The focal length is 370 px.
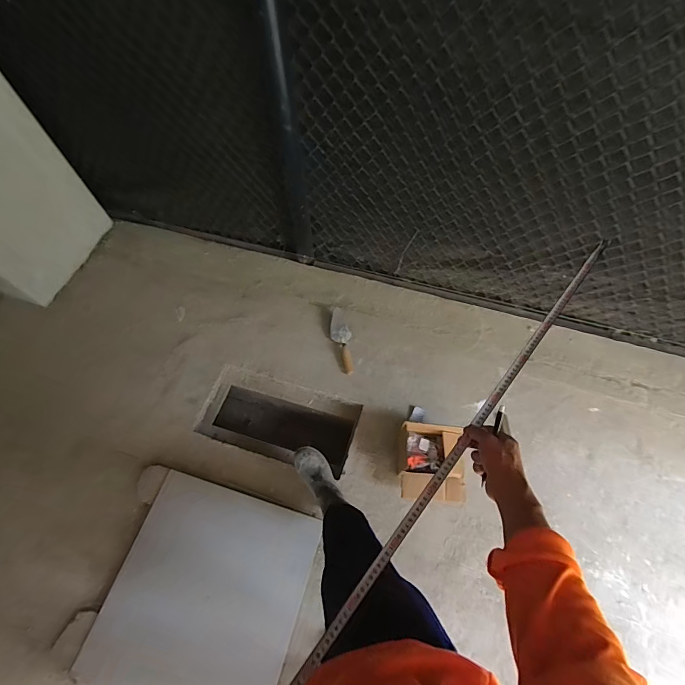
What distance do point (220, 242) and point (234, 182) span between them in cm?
36.7

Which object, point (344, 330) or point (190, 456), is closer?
point (190, 456)

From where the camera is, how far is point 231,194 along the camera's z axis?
1.80 metres

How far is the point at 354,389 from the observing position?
155.1 centimetres

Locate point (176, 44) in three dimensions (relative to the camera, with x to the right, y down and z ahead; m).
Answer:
(-0.578, -1.042, 1.282)

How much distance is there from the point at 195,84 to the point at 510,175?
1212 mm

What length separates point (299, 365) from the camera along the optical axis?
5.278ft

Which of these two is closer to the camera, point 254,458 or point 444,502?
point 444,502

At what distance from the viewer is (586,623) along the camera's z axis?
32.6cm

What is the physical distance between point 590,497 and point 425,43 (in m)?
1.56

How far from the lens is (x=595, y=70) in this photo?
429mm

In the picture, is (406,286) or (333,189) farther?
(406,286)

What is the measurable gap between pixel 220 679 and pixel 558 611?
3.992 ft

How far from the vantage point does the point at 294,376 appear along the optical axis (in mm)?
1604

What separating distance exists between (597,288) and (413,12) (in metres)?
1.25

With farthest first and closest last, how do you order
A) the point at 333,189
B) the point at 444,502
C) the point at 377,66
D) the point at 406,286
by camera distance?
the point at 406,286, the point at 333,189, the point at 444,502, the point at 377,66

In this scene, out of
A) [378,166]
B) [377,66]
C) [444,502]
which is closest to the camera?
[377,66]

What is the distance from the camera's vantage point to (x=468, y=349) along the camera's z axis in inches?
63.77

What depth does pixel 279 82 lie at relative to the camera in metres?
1.21

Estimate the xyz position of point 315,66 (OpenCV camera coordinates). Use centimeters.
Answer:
(-8.5, -86.4, 114.8)

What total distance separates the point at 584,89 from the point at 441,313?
4.203 feet

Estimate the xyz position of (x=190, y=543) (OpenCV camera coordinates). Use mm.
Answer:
(-535, 711, 1297)

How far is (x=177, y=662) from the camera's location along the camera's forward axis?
113.5cm
